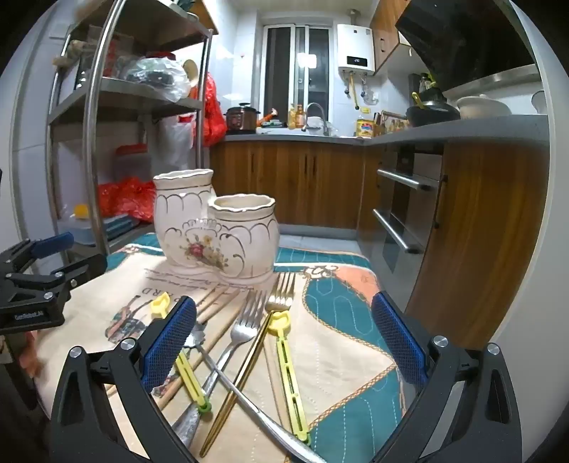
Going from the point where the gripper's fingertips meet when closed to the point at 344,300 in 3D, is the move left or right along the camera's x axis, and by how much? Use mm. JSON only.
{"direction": "right", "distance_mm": 67}

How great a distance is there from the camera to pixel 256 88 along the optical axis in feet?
6.132

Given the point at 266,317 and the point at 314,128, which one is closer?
the point at 266,317

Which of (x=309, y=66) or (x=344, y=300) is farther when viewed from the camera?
(x=309, y=66)

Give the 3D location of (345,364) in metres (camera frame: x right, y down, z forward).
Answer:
(0.050, 0.107, 0.155)

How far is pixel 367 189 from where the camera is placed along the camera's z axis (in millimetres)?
1378

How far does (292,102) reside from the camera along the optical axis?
1960mm

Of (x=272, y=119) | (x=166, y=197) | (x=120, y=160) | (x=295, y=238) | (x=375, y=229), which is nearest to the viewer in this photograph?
(x=166, y=197)

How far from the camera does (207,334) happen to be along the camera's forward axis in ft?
0.599

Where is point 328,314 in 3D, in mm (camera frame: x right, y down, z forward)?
(45, 83, 217)

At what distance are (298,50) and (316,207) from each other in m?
1.764

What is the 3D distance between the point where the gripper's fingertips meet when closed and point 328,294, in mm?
135

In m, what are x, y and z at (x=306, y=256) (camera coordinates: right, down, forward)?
(0.031, 0.032, 0.330)

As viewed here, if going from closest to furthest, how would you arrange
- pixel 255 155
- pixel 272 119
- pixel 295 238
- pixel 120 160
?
pixel 120 160 → pixel 255 155 → pixel 295 238 → pixel 272 119

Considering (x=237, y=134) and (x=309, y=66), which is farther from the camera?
(x=309, y=66)

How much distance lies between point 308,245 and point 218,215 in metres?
1.379

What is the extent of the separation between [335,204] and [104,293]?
157.3cm

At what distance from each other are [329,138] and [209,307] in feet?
4.878

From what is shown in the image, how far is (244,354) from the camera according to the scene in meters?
0.165

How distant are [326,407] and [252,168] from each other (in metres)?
1.642

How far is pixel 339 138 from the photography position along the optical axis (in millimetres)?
1414

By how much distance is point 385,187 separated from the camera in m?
0.991

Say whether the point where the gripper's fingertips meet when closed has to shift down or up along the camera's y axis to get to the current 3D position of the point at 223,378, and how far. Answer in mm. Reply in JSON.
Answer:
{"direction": "down", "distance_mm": 73}

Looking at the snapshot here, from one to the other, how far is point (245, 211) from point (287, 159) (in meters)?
1.423

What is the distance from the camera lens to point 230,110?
155.6 centimetres

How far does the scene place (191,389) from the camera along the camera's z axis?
0.116 metres

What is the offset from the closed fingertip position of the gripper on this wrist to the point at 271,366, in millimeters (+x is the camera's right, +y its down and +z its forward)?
(-12, 69, 25)
